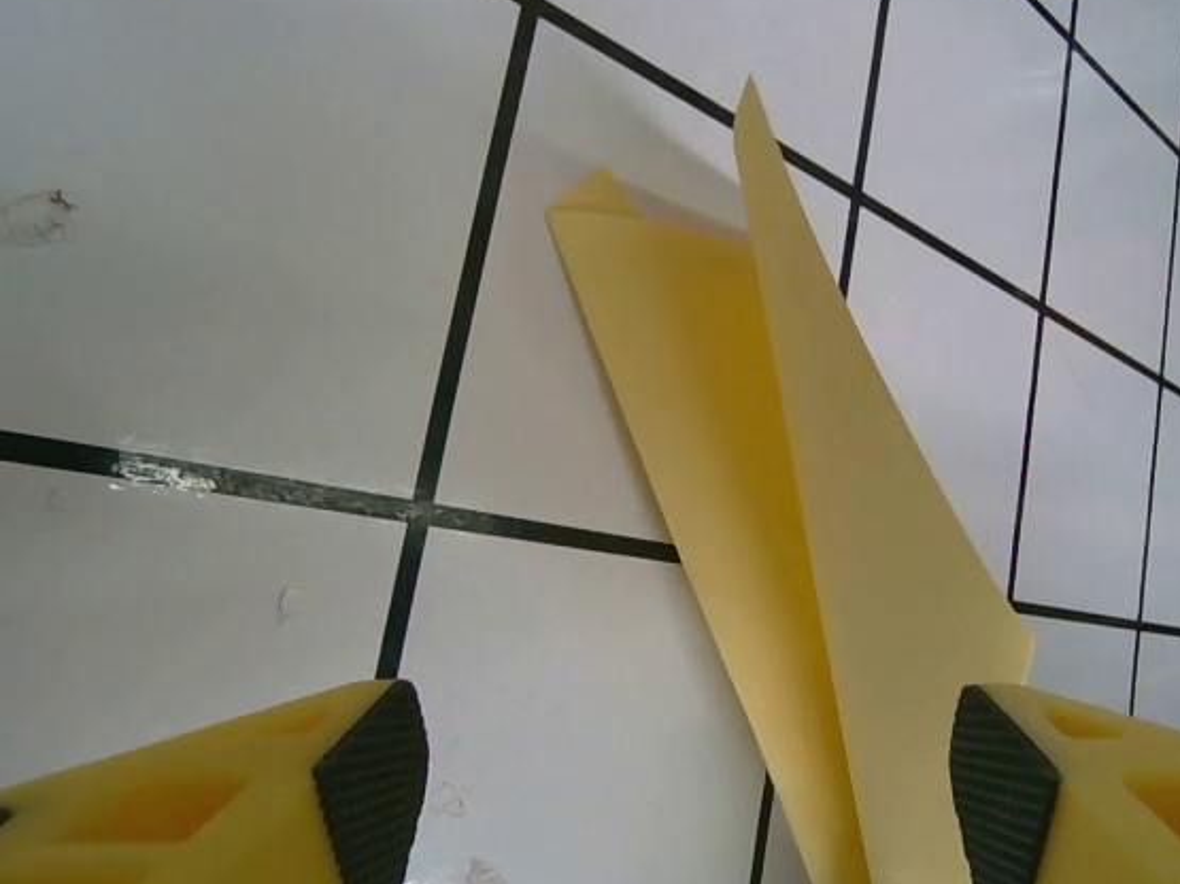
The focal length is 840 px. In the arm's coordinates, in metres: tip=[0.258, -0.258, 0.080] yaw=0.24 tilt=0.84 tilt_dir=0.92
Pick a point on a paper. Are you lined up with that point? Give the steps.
Paper: at (847, 596)
Spot straight below the gripper: (421, 616)
Error right in the picture ≈ 0.069 m
Error up in the picture ≈ 0.001 m
Picture right, in the arm's axes = (cos(yaw), sin(yaw)) = (cos(0.24), sin(0.24)) = (0.971, 0.238)
Picture up, in the arm's axes = (-sin(yaw), cos(yaw)) = (-0.238, 0.971)
Move = error right × picture right + error up × picture up = 0.069 × (0.971, 0.238) + 0.001 × (-0.238, 0.971) = (0.067, 0.017) m
Target = tip + move = (0.258, -0.258) + (0.067, 0.017) = (0.325, -0.241) m
Distance to move = √(0.067² + 0.017²) = 0.069 m
Lined up (within 0.02 m)? 0.069 ≥ 0.02, so no
